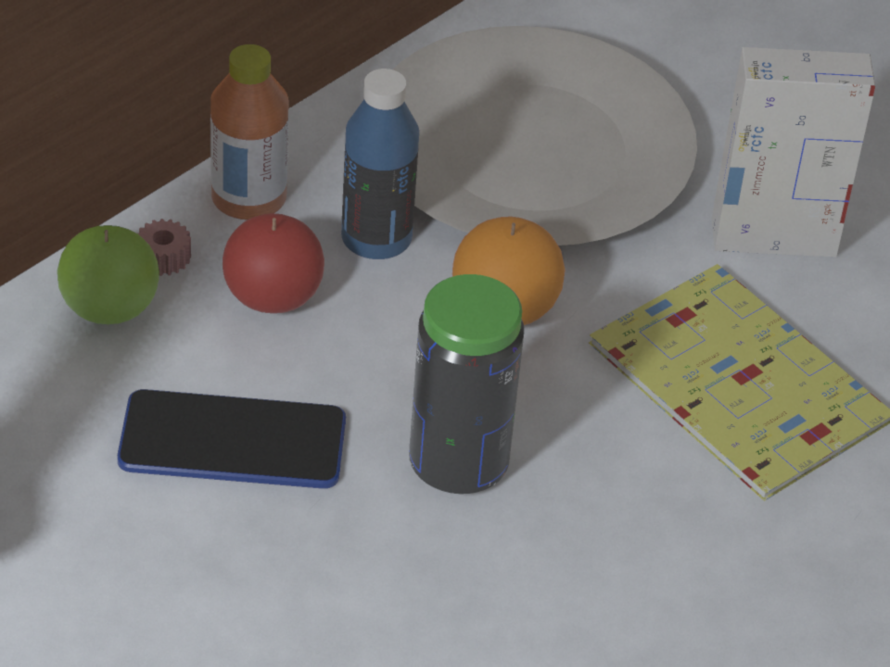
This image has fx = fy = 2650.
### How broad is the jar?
about 0.07 m

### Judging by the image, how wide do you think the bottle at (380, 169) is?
about 0.05 m

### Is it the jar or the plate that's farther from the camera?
the plate

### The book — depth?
about 1.91 m

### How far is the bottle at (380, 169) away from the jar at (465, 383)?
about 0.24 m

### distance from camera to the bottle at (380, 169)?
about 1.92 m

